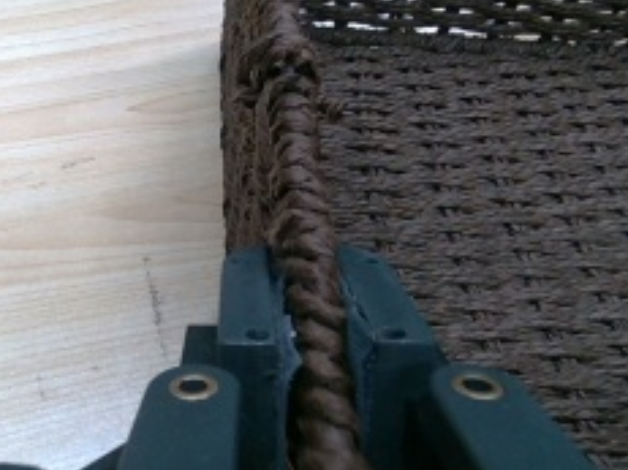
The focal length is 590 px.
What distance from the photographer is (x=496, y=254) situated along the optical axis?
220 mm

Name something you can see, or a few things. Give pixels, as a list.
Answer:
- twisted rim cord (314,343)

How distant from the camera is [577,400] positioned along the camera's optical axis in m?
0.191

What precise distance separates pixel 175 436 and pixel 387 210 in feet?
0.555

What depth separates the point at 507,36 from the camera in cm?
30.0

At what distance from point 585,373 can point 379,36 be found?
0.560 ft

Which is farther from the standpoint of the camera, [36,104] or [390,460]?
[36,104]

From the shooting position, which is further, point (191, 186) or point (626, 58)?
point (626, 58)

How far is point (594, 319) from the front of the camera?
8.31 inches

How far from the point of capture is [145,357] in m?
0.196

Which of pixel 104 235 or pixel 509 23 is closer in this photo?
pixel 104 235

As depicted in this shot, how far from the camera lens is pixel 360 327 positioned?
0.082 meters

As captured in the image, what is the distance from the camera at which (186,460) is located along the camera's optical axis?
0.192ft

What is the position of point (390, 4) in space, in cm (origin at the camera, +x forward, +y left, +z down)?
(27.9, -3.3, -10.5)

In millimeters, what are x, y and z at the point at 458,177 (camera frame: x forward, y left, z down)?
(240, -55, -22)

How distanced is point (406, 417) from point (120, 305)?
5.96 inches

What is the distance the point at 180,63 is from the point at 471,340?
18.7cm

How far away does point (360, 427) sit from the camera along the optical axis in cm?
7.8
